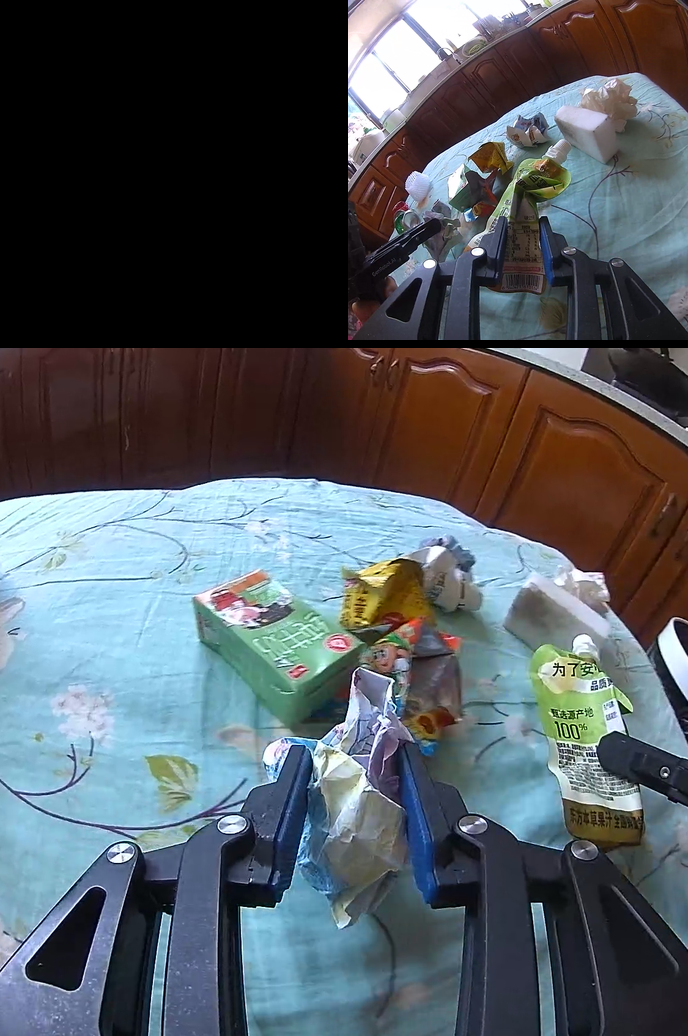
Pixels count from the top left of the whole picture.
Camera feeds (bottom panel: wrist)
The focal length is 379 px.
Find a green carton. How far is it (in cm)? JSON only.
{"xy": [278, 650], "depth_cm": 17.5}
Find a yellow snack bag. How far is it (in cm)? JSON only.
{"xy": [381, 600], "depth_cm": 21.0}
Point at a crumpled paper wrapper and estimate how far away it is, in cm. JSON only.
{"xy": [360, 808], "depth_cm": 9.7}
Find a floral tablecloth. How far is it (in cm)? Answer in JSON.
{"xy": [124, 747], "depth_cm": 15.5}
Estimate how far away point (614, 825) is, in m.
0.132
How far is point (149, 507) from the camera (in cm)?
30.2
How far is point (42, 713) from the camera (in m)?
0.151
